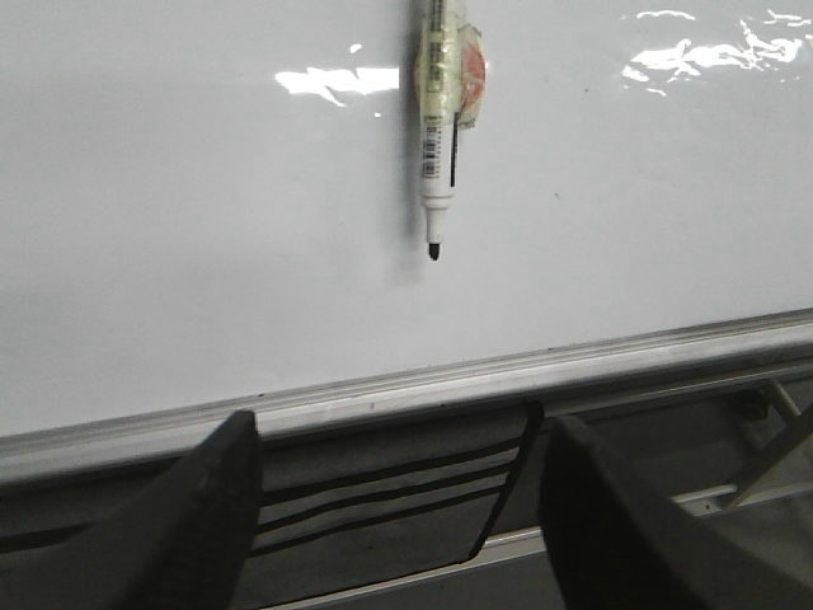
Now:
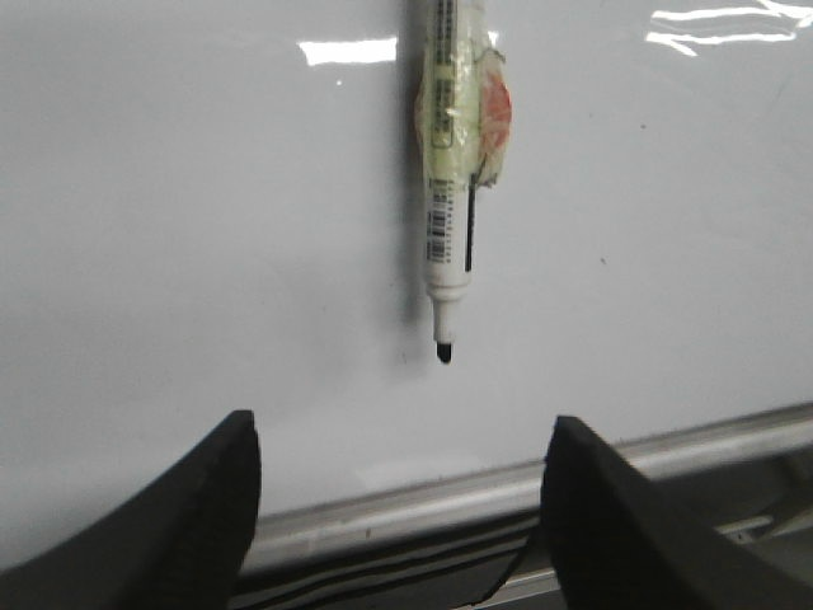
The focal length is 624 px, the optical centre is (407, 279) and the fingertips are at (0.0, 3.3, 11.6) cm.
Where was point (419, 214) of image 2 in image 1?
[415, 151]
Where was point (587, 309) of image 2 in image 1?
[547, 233]
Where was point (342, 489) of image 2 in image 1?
[351, 372]
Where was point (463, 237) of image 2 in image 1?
[448, 159]
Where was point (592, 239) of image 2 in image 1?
[549, 179]
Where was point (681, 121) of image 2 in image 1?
[616, 88]
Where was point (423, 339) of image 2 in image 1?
[419, 248]
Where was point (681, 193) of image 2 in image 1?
[618, 145]
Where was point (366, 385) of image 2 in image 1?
[374, 285]
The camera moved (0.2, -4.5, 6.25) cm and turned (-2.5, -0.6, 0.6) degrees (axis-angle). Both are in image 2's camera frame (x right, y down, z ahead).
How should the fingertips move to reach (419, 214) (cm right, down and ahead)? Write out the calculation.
Match in image 1: (415, 151)
Lens distortion: small
With the camera's turn undone = (415, 151) rotated by (2.5, 0.6, -0.6) degrees = (420, 122)
Disparity in y = 122 - 214 = -92 px
Pixels from centre = 122 - 279 = -157 px
Depth = (focal length * move down - pixels from centre * move ahead) / disparity = (624 * (-4.5) - (-157) * 6.25) / (-92) = (-2808 - (-981.25)) / (-92) = -1826.75 / (-92) = 19.9 cm
Right of the camera = (x - centre x) * depth / focal length = (419 - 407) * 19.9 / 624 = 0.4 cm
Down from the camera = (y - centre y) * depth / focal length = (214 - 279) * 19.9 / 624 = -2.1 cm
From the fingertips = (right, down, depth) - fingertips = (0.4, -2.1, 19.9) - (0.0, 3.3, 11.6) = (0.4, -5.4, 8.3) cm
Is that point where the fingertips would close? no
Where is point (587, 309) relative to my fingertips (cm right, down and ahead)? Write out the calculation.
Match in image 1: (547, 233)
Lens distortion: small
With the camera's turn undone = (547, 233) rotated by (2.5, 0.6, -0.6) degrees = (554, 204)
Disparity in y = 204 - 309 = -105 px
Pixels from centre = 204 - 279 = -75 px
Depth = (focal length * move down - pixels from centre * move ahead) / disparity = (624 * (-4.5) - (-75) * 6.25) / (-105) = (-2808 - (-468.75)) / (-105) = -2339.25 / (-105) = 22.3 cm
Right of the camera = (x - centre x) * depth / focal length = (587 - 407) * 22.3 / 624 = 6.4 cm
Down from the camera = (y - centre y) * depth / focal length = (309 - 279) * 22.3 / 624 = 1.1 cm
From the fingertips = (right, down, depth) - fingertips = (6.4, 1.1, 22.3) - (0.0, 3.3, 11.6) = (6.4, -2.2, 10.7) cm
Is that point where the fingertips would close? no
